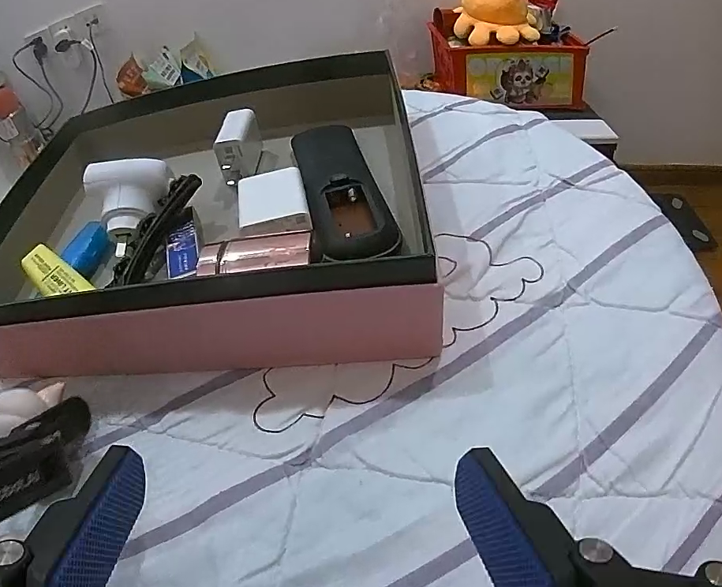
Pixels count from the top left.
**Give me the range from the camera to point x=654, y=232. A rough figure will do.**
255 millimetres

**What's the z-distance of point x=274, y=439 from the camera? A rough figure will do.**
198 millimetres

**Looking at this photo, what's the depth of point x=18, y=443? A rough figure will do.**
149 millimetres

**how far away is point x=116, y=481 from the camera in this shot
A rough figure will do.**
89 millimetres

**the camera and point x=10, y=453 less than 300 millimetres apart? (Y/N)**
Y

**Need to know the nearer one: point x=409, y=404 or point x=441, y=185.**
point x=409, y=404

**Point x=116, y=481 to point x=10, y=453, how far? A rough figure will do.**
94 millimetres

